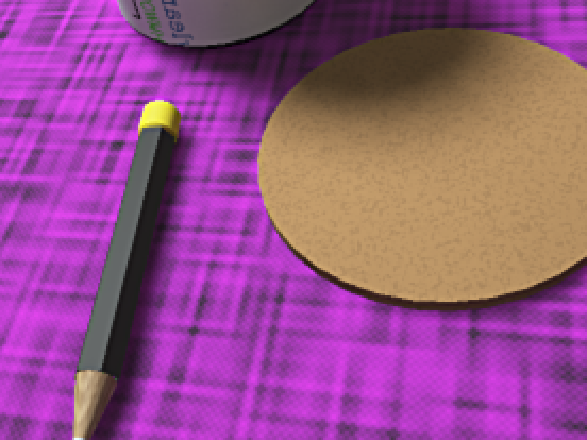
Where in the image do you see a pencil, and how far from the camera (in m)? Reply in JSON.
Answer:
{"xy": [122, 273], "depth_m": 0.185}

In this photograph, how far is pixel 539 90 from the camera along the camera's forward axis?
21.0cm

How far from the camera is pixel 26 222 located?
0.21 m

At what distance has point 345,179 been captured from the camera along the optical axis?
201 mm

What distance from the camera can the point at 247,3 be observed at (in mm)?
230

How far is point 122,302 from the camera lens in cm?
18.1

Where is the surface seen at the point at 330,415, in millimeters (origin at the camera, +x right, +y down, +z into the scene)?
(8, 41, 168)

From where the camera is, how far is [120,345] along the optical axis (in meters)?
0.18

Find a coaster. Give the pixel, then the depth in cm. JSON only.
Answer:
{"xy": [447, 168], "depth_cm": 19.9}

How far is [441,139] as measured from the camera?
205 mm

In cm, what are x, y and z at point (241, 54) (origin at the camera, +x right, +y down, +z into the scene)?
(-1.6, -5.1, 24.3)

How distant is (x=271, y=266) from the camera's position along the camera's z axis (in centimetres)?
19.3
